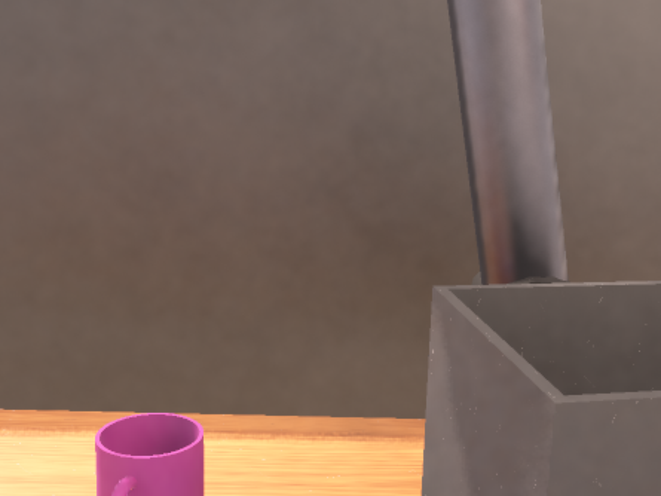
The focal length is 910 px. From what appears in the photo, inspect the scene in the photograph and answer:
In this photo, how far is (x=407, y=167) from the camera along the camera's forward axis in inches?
44.55

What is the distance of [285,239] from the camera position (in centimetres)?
115.5

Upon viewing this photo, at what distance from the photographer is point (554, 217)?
0.710m

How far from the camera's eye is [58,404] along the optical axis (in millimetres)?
1210

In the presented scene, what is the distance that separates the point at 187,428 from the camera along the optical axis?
68.6 centimetres

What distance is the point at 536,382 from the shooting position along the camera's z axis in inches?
17.16

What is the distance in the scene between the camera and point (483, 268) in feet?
2.414

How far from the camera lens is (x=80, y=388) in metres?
1.205

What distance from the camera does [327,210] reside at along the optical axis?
1146mm

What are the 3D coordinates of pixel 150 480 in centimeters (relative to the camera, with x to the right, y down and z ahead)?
(-12.3, 15.9, 62.7)
